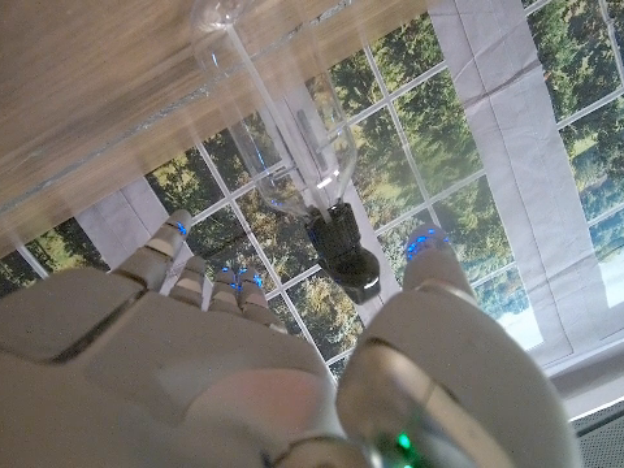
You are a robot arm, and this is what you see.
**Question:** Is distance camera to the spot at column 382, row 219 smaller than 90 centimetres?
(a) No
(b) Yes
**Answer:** (b)

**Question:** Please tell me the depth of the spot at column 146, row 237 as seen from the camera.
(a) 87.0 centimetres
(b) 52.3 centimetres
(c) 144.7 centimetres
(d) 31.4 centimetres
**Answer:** (b)

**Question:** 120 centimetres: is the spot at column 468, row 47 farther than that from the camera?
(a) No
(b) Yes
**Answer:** (a)

